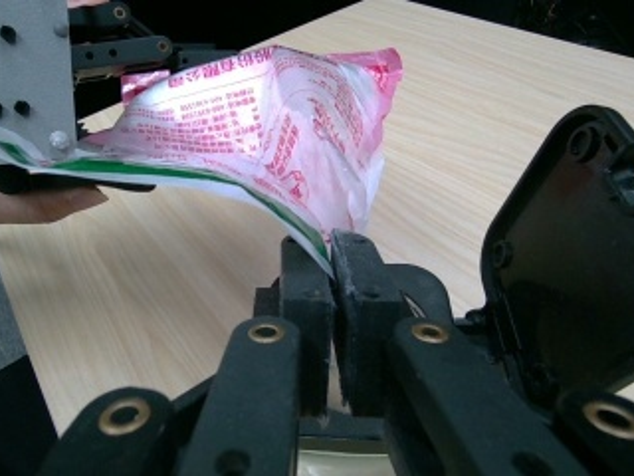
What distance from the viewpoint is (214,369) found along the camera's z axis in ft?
0.812

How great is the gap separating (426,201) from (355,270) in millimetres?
258

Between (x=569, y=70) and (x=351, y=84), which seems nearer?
(x=351, y=84)

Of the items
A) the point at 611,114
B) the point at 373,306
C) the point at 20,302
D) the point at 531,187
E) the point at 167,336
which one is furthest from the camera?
the point at 20,302

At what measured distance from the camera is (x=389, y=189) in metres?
0.345

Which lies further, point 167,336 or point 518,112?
point 518,112

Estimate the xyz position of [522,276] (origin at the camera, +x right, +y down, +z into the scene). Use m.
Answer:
(0.069, 0.013, 0.150)

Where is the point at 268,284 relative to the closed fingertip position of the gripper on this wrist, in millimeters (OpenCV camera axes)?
(-34, 25, 174)

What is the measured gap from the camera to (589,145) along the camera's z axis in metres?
0.122

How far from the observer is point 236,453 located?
4.9 cm

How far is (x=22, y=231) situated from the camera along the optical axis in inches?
13.40

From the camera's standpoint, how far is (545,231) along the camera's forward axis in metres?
0.140

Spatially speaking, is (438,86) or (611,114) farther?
(438,86)

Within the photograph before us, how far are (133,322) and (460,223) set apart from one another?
0.771ft

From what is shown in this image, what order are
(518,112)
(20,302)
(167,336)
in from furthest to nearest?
(518,112)
(20,302)
(167,336)

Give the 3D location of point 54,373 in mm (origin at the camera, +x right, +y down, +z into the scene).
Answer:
(-160, 83, 250)

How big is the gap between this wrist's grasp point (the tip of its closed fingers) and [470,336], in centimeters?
8.1

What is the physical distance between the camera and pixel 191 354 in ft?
0.837

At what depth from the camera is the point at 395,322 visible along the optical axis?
0.079 m

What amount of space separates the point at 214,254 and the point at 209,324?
0.059 meters

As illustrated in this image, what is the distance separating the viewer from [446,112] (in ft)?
1.366

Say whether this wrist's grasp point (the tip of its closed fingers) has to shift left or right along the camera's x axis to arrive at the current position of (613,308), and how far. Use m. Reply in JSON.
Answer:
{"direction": "right", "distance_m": 0.070}

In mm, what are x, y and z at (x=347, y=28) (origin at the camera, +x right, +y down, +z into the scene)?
(39, -275, 568)

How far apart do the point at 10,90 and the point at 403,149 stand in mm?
311

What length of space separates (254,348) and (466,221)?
10.86 inches

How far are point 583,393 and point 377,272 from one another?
0.040m

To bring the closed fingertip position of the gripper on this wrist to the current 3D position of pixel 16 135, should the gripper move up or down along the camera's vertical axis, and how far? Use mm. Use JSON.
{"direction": "up", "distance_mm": 37}
